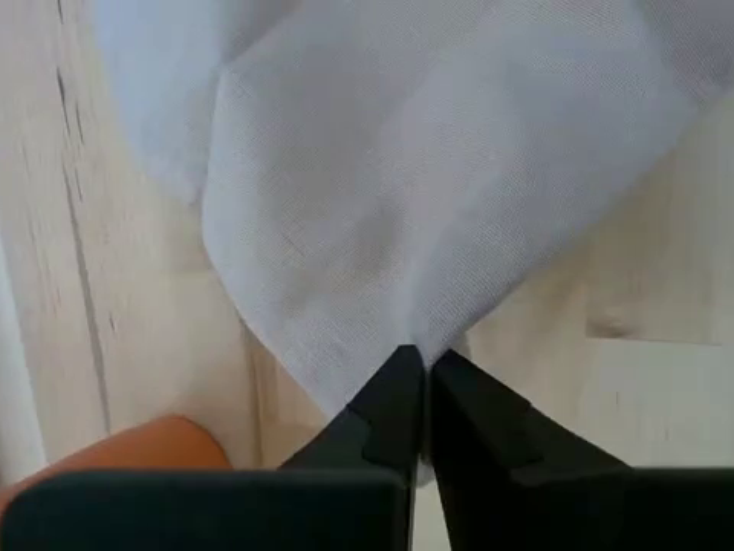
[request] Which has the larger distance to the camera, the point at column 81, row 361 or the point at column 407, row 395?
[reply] point at column 81, row 361
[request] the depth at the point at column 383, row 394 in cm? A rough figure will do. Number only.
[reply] 8
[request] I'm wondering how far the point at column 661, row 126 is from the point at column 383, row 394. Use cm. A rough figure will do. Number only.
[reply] 11
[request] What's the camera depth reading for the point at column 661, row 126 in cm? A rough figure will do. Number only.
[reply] 13
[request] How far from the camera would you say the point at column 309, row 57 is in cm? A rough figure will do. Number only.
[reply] 16
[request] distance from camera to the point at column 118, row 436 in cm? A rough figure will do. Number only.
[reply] 21
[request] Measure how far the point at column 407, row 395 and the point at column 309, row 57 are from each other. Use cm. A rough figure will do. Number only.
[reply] 12
